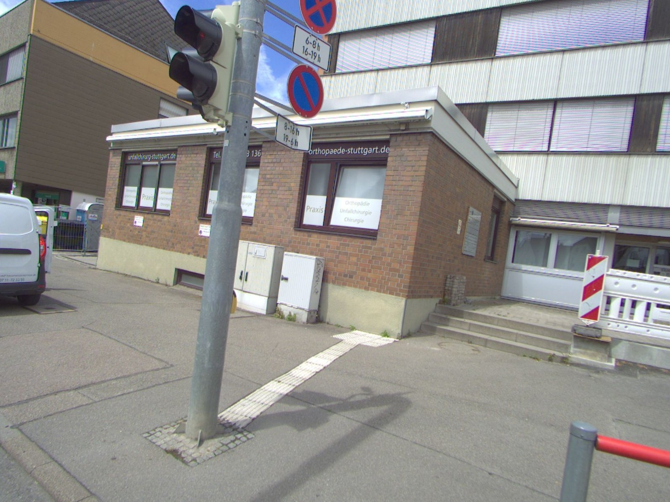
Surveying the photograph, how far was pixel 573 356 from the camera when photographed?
670cm

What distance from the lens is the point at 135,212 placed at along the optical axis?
12.3 meters

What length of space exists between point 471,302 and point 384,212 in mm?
3525

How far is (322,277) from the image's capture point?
811 centimetres

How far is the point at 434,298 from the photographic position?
8379 millimetres

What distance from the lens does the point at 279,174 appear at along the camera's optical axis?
911 cm

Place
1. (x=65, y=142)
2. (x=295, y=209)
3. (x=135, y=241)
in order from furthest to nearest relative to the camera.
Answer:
(x=65, y=142)
(x=135, y=241)
(x=295, y=209)

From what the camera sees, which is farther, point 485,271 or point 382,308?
point 485,271

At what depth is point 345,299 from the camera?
7.96 meters

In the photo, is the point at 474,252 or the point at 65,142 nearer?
the point at 474,252

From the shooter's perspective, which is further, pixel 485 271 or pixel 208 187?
pixel 485 271

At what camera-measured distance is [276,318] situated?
8.15 metres

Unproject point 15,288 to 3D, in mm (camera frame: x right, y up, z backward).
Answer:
(-4845, -552, -5978)

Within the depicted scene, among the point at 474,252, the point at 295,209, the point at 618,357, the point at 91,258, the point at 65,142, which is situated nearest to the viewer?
the point at 618,357

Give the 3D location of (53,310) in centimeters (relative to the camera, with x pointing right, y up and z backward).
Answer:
(-469, -95, -660)

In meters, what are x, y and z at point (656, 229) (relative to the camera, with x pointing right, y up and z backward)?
(8.51, 0.55, -11.50)

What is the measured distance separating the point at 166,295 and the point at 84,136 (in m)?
15.1

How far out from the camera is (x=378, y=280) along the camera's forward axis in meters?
7.59

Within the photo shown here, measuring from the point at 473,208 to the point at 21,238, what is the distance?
29.1 ft

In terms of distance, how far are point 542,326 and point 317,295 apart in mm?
4086

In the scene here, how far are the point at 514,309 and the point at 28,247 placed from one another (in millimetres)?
10121

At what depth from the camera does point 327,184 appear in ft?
28.6

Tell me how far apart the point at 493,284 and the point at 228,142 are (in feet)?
36.3
